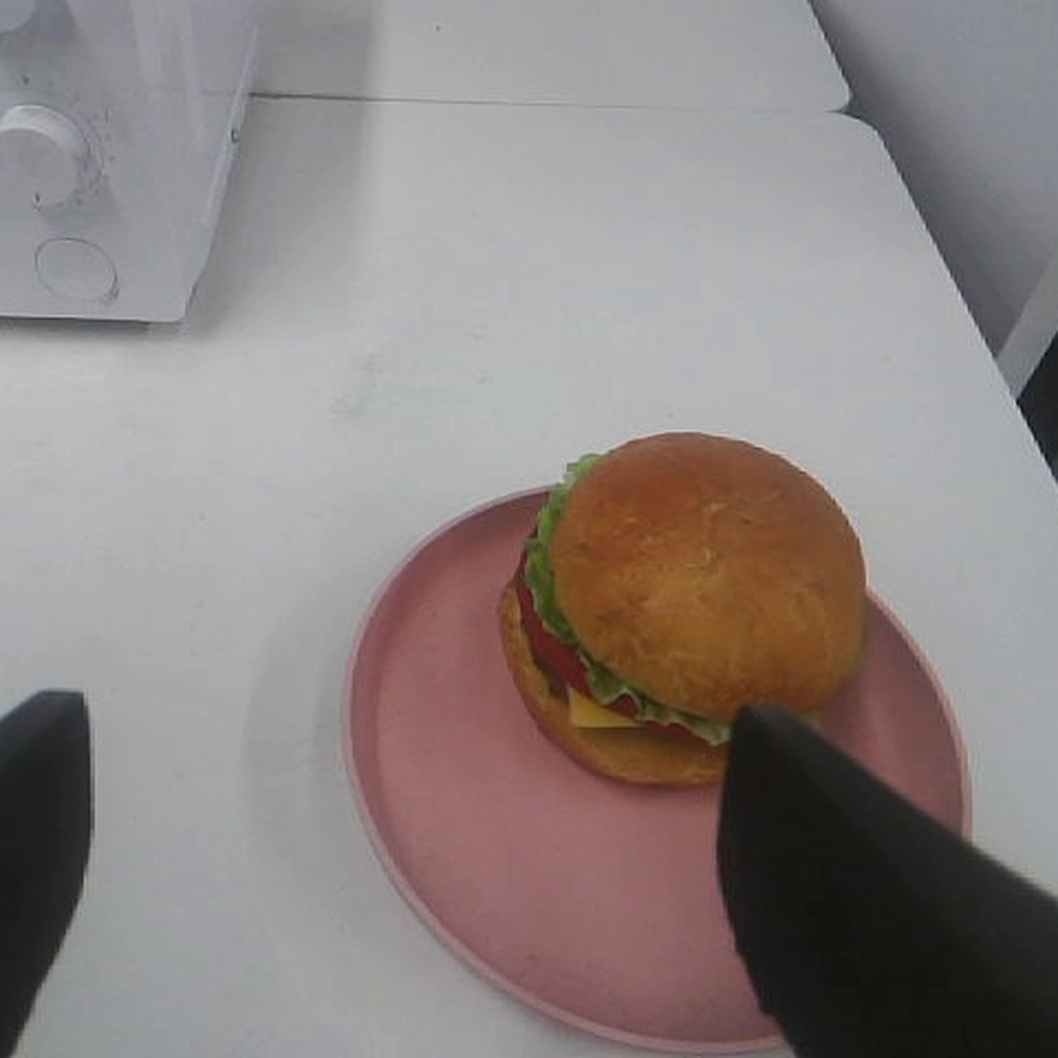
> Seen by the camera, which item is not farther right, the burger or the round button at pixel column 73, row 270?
the round button
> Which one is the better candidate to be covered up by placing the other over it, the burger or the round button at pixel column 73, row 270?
the round button
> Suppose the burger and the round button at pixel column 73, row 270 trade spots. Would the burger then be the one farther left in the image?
yes
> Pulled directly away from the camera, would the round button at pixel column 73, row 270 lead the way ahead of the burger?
yes
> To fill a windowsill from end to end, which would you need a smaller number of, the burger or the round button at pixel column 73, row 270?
the burger
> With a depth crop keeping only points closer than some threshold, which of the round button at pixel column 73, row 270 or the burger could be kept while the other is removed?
the burger
